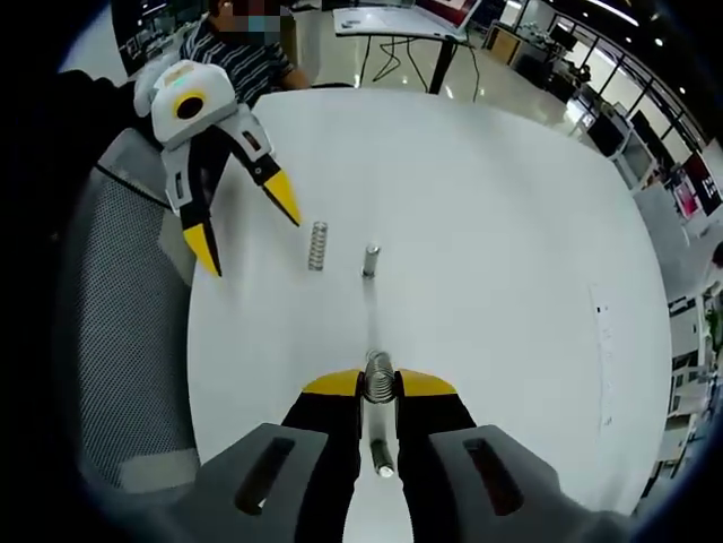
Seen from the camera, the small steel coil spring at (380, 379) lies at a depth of 114 millimeters.
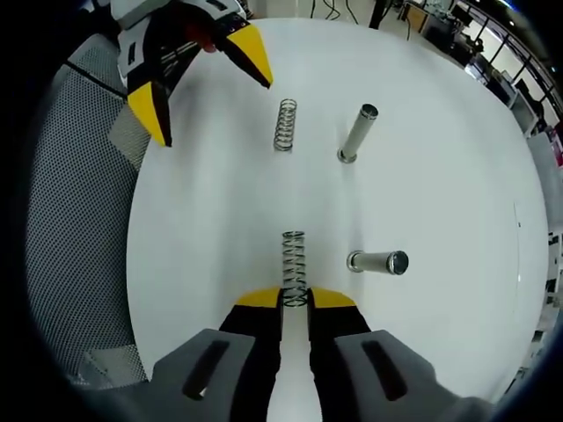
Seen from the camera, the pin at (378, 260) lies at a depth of 85 millimeters.
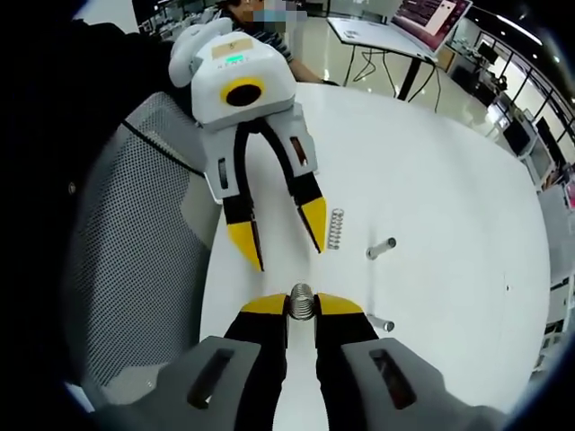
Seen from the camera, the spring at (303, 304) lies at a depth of 110 millimeters.
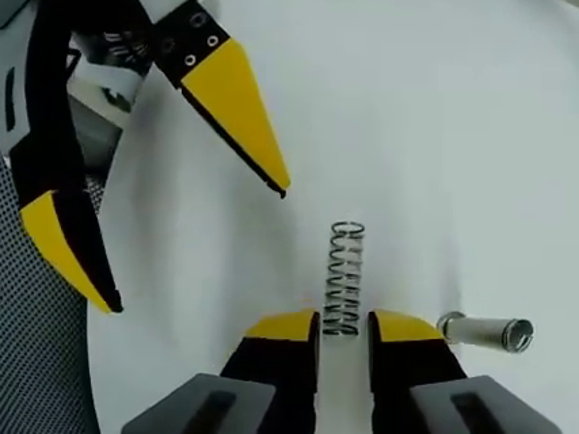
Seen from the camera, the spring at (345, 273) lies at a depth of 132 millimeters.
